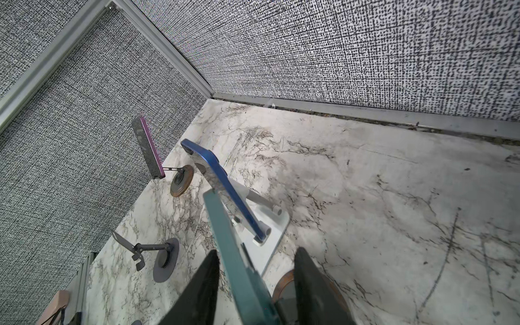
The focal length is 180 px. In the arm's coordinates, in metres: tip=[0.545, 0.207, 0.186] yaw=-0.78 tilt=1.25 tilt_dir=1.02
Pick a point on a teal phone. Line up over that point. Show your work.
Teal phone: at (230, 247)
Where the gripper would land: (250, 259)
Gap right in the picture ≈ 0.007 m, after correcting for the viewing angle (in raw pixels, the point is left of the landing spot)
Gap up in the picture ≈ -0.001 m
Picture right, in the arm's axes = (cos(yaw), sin(yaw)) = (cos(-0.78), sin(-0.78)) = (0.711, -0.703)
Picture up, in the arm's axes = (-sin(yaw), cos(yaw)) = (0.703, 0.711)
Move = gap right × picture right + gap up × picture up = 0.007 × (0.711, -0.703) + (-0.001) × (0.703, 0.711) = (0.004, -0.006) m
New position = tip + move = (0.545, 0.207) + (0.004, -0.006) = (0.549, 0.201) m
Length of the move = √(0.004² + (-0.006)²) = 0.007 m
Lined up before moving (within 0.02 m)? 0.007 < 0.02, so yes
